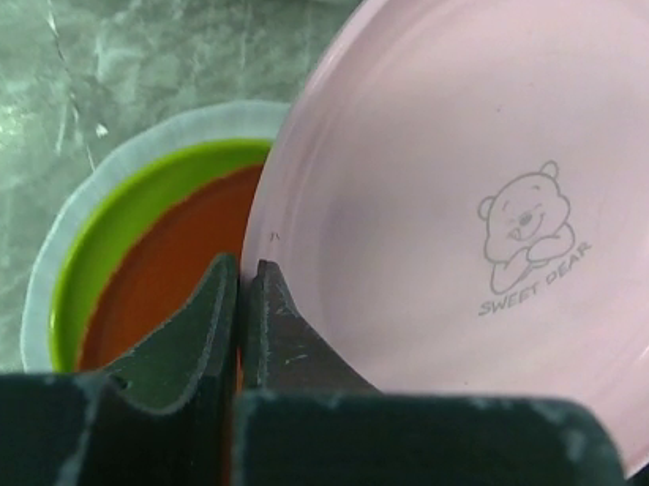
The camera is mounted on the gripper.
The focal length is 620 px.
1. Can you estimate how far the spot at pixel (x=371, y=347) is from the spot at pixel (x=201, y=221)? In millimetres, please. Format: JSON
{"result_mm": 92}
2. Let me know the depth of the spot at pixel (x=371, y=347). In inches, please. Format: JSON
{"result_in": 7.3}
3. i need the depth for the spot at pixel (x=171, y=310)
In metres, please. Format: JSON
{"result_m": 0.248}
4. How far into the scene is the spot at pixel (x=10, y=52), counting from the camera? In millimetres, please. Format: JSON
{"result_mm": 273}
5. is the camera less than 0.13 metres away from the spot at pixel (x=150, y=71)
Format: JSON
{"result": false}
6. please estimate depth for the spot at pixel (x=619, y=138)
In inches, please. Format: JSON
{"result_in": 7.6}
